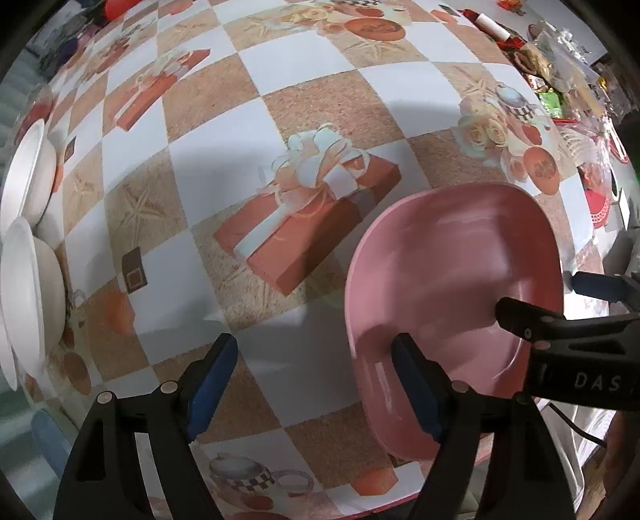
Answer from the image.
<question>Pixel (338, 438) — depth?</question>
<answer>About 121 mm.</answer>
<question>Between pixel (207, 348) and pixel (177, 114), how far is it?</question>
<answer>About 150 mm.</answer>
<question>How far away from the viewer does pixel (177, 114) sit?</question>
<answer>About 121 mm.</answer>
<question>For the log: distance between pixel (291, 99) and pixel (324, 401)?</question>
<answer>About 171 mm.</answer>
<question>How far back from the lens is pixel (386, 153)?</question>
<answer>About 118 mm.</answer>
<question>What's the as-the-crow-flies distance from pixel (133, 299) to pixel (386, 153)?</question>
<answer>About 171 mm.</answer>
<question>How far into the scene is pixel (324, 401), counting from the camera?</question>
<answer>About 121 mm.</answer>
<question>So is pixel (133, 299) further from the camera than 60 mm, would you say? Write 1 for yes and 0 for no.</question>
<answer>1</answer>
